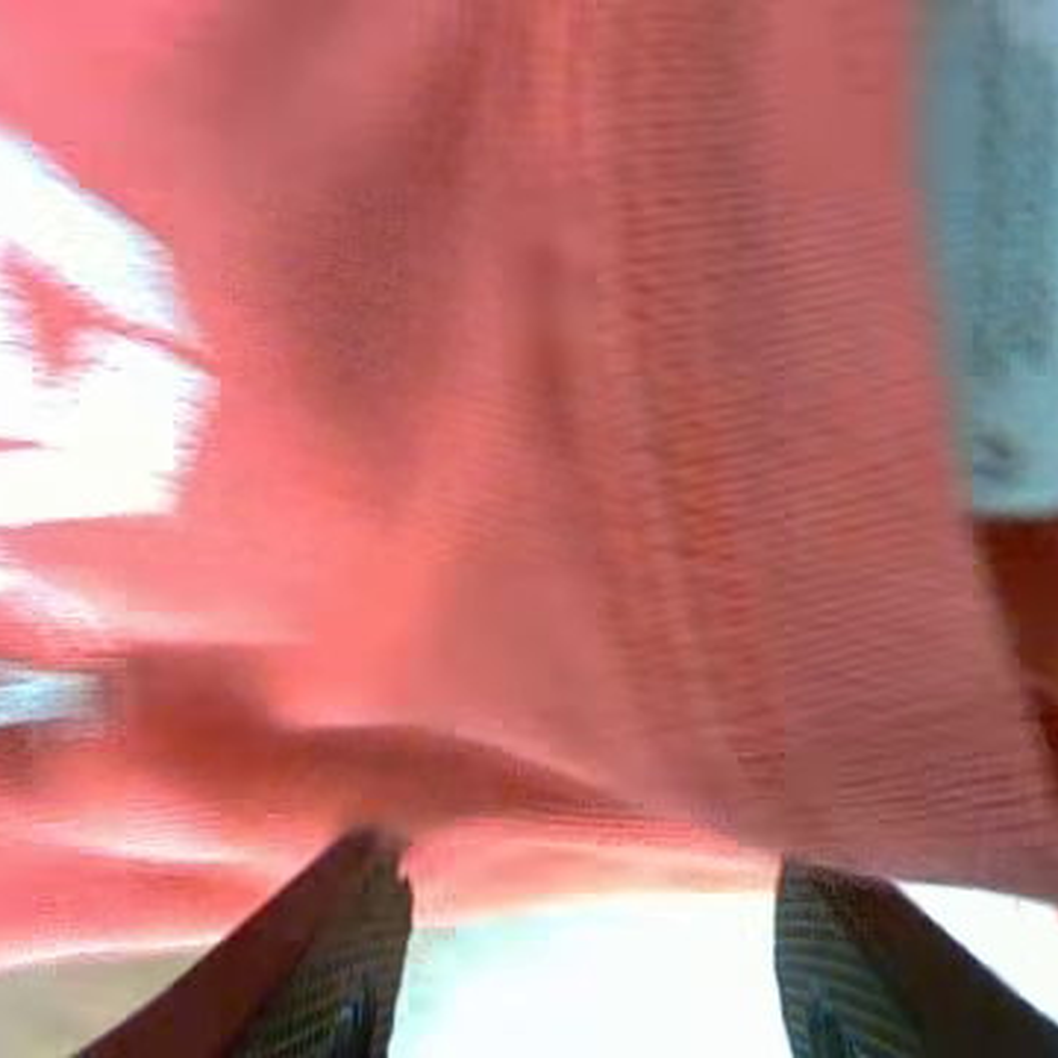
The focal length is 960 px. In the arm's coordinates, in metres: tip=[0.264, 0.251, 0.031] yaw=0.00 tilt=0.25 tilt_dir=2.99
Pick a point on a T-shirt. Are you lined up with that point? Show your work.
T-shirt: at (542, 442)
Going straight down, the gripper lands at: (636, 741)
Gap right in the image ~ -0.013 m
Gap up in the image ~ 0.035 m
Image right, in the arm's axes = (cos(yaw), sin(yaw)) = (cos(0.00), sin(0.00)) = (1.000, 0.000)
Image up, in the arm's axes = (-sin(yaw), cos(yaw)) = (0.000, 1.000)
Move = gap right * image right + gap up * image up = -0.013 * (1.000, 0.000) + 0.035 * (0.000, 1.000) = (-0.013, 0.035) m
Goal = tip + move = (0.264, 0.251) + (-0.013, 0.035) = (0.251, 0.286) m
Distance to move = sqrt((-0.013)**2 + 0.035**2) = 0.037 m
Lined up (within 0.02 m)? 0.037 >= 0.02, so no
